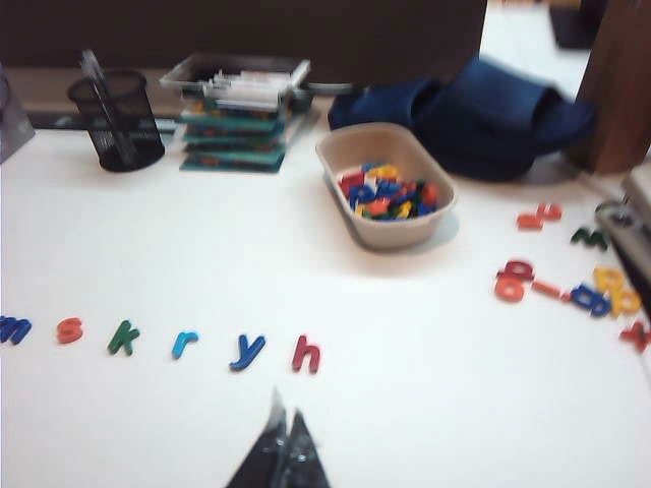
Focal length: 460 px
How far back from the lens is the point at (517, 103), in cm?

48.7 cm

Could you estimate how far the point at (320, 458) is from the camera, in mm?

310 mm

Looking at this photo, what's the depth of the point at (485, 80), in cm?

50.0 cm

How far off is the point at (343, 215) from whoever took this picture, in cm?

50.6 cm

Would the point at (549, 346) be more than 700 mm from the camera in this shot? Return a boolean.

false

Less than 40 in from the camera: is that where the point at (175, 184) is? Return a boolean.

true

